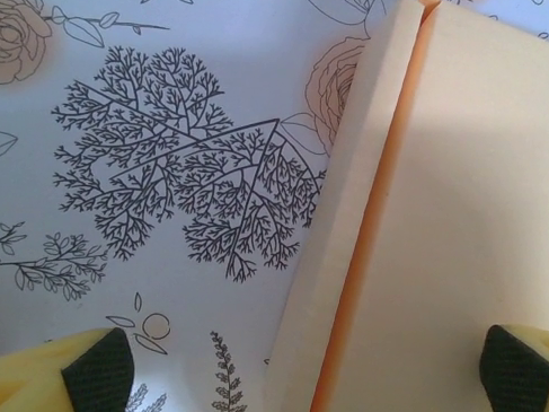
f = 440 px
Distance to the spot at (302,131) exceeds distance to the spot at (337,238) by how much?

~41 mm

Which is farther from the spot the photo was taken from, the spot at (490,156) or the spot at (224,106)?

the spot at (224,106)

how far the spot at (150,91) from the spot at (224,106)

~21 mm

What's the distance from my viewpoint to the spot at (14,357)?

~82 mm

